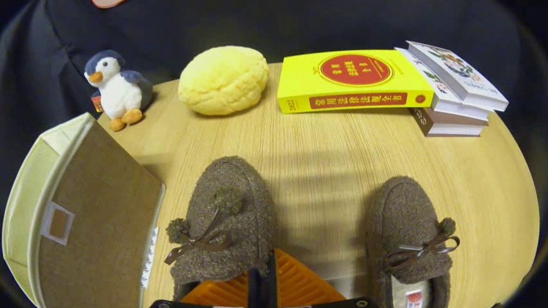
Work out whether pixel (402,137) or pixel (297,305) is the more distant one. Pixel (402,137).
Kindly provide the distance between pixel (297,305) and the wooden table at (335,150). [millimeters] Approx. 242 mm.
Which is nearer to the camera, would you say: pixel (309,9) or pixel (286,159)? Pixel (286,159).
